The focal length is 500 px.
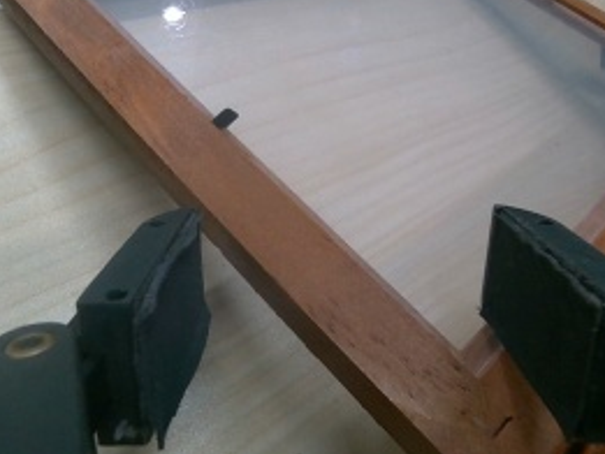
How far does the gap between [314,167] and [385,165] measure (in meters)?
0.030

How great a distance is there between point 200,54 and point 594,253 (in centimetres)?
14.4

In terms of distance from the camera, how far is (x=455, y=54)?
24.5cm

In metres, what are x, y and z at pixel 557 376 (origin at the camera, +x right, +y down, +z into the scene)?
(0.038, 0.022, 0.075)

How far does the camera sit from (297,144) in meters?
0.174

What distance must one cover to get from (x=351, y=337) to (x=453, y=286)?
0.283 feet

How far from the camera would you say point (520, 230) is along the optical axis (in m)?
0.089

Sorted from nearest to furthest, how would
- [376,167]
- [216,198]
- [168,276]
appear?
[168,276] → [216,198] → [376,167]

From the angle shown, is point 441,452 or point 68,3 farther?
point 68,3

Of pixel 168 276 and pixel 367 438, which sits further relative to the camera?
pixel 367 438

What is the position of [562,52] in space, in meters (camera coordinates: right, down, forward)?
(0.141, -0.095, 0.271)

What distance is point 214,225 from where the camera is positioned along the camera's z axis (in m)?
0.098

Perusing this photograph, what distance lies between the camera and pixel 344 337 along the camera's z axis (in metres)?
0.087

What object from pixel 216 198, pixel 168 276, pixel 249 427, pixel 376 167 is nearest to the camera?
pixel 168 276

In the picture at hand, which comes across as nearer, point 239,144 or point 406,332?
point 406,332

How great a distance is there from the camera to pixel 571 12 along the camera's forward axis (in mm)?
274

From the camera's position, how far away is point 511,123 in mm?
227

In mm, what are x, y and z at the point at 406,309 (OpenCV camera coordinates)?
(19, 15, 93)

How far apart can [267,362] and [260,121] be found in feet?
0.272

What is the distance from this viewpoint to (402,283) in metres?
0.157

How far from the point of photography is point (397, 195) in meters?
0.179

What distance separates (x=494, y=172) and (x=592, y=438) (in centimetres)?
14.8

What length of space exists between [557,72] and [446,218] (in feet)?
0.461
